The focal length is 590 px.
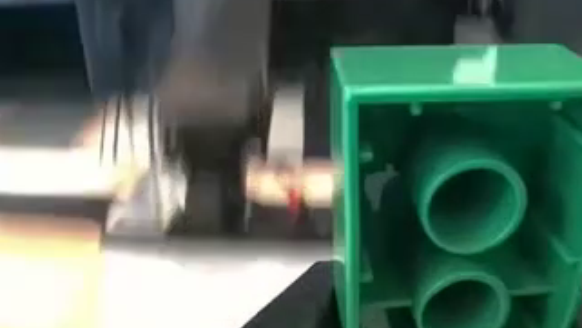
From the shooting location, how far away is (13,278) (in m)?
0.411

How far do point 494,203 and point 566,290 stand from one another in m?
0.015

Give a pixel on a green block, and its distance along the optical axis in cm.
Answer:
[468,263], 7.3 cm

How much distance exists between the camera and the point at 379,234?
0.082 m

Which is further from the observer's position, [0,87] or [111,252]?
[111,252]

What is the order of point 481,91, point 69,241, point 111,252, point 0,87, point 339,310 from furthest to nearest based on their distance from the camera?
1. point 111,252
2. point 69,241
3. point 0,87
4. point 339,310
5. point 481,91

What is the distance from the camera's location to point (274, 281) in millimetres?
462

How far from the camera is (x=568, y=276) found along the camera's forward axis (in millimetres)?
70

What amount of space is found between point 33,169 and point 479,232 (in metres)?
0.633

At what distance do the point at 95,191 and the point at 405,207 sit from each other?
0.541 m

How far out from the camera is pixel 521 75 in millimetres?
64

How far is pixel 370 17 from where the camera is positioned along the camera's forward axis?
0.448ft

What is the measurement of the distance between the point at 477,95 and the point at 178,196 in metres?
0.491

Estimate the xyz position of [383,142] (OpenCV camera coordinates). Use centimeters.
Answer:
(1.2, -0.3, 7.6)

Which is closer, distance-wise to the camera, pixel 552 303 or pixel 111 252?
pixel 552 303

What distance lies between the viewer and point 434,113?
0.074m

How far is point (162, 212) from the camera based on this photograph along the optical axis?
537 mm

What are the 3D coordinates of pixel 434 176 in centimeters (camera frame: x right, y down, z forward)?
(1.7, 0.1, 6.7)
